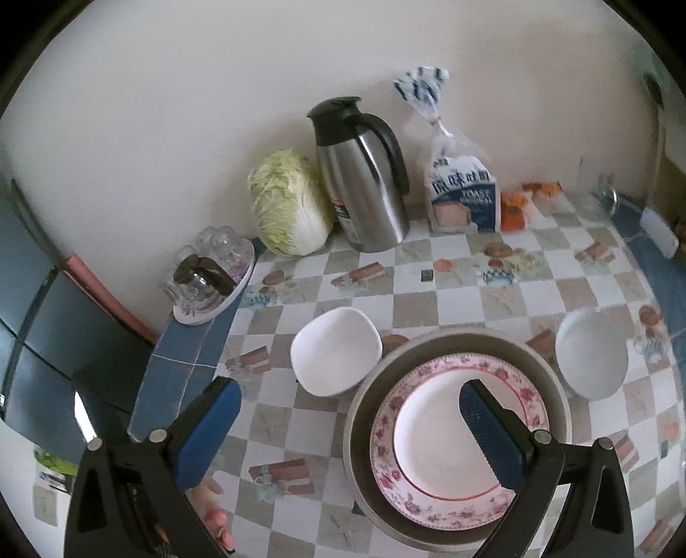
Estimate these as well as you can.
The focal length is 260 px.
range offset the spot at pixel (399,78) behind the spot at pixel (497,340) - 4 cm
the spot at pixel (430,374) distance from viewpoint - 26 cm
the spot at pixel (141,346) z-depth - 117 cm
direct distance the spot at pixel (399,78)–the spot at pixel (410,148) - 15 cm
depth at the spot at pixel (364,498) - 19 cm
the spot at pixel (430,374) to the spot at pixel (364,498) dist - 14 cm
the spot at pixel (410,148) depth value - 43 cm
